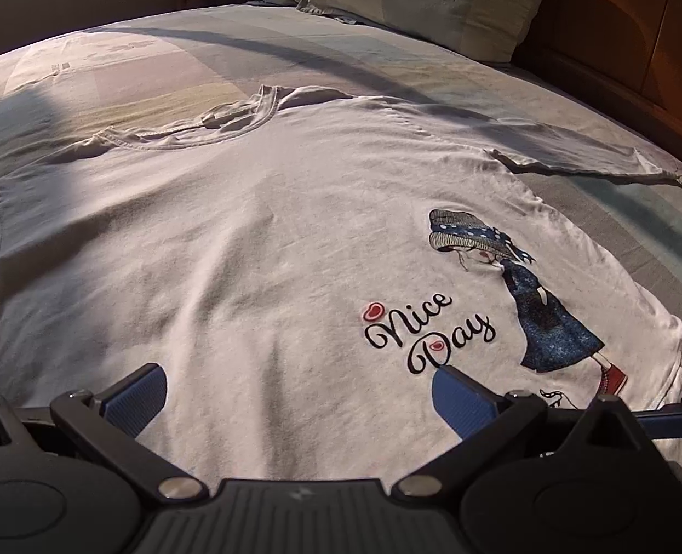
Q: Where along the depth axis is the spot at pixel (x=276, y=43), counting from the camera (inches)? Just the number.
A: 27.0
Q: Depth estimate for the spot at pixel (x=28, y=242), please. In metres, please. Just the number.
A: 0.222
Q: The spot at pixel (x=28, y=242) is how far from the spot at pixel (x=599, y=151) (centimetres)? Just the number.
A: 67.7
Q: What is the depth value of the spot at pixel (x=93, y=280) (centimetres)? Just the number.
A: 22.3
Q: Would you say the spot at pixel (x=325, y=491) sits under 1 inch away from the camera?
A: No
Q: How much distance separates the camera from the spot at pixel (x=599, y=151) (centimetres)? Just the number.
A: 49.4
